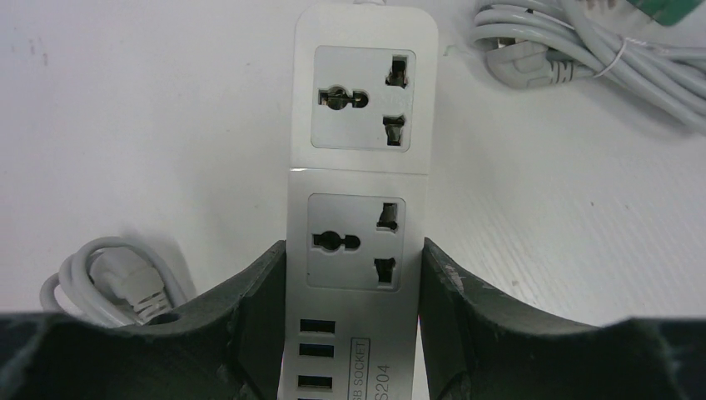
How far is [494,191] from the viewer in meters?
0.230

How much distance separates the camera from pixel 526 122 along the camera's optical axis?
23.5cm

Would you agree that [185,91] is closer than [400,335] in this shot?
No

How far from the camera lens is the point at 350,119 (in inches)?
4.70

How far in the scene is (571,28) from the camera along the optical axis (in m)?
0.202

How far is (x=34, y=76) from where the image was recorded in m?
0.265

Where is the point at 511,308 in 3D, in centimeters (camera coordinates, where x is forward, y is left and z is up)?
(7.9, -3.4, -2.4)

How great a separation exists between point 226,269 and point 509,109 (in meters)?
0.213

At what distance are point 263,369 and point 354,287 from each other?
4.1cm

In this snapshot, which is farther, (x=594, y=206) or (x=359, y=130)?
(x=594, y=206)

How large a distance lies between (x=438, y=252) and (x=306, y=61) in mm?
77

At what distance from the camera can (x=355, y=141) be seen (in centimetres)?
12.0

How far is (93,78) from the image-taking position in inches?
10.31

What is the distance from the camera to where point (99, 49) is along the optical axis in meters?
0.265

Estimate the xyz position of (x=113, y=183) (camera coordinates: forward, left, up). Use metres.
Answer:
(0.248, 0.171, 0.012)

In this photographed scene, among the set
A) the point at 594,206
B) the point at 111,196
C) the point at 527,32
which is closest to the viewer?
the point at 527,32

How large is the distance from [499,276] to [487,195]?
51 mm

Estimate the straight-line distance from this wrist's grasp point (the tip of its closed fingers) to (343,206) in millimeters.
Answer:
31

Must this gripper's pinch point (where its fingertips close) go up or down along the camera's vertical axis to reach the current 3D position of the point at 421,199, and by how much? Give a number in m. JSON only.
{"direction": "up", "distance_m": 0.019}

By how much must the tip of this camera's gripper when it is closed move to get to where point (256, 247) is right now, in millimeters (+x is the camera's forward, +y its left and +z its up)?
(86, 65, -11)

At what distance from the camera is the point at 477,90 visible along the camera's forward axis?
0.789 feet

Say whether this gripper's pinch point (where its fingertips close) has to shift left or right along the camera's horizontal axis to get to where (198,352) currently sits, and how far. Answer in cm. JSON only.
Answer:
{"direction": "left", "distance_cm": 2.5}

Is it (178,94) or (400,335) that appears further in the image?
(178,94)

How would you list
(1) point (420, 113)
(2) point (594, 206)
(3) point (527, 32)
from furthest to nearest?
(2) point (594, 206), (3) point (527, 32), (1) point (420, 113)

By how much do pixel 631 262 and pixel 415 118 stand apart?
18.8cm

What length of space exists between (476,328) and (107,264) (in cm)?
21.1

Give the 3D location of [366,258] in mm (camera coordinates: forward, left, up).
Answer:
(126, -3, -20)
